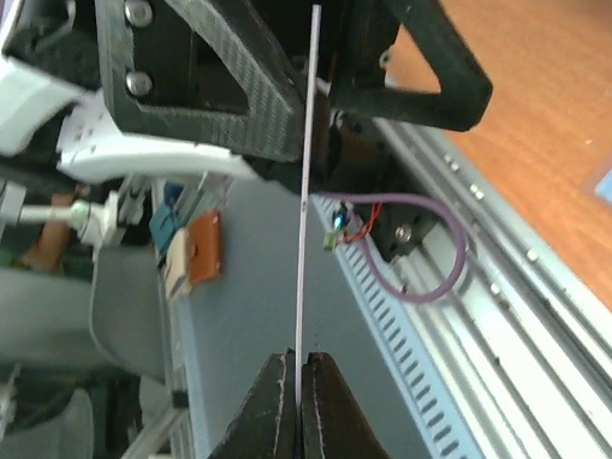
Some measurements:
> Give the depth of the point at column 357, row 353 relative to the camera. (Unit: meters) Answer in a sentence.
The distance between the lens and the point at column 357, row 353 is 0.450 meters.
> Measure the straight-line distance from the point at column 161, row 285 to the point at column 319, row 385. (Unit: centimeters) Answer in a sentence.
distance from the point at column 161, row 285 to the point at column 319, row 385 is roughly 94.8 centimeters
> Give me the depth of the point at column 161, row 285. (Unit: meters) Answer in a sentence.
The depth of the point at column 161, row 285 is 0.972 meters.
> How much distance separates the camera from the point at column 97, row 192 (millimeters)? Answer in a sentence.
The point at column 97, row 192 lies at roughly 1339 millimeters from the camera.
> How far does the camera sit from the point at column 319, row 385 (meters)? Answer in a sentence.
In camera coordinates, the point at column 319, row 385 has a depth of 0.078 meters.
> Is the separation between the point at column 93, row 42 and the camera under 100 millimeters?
no
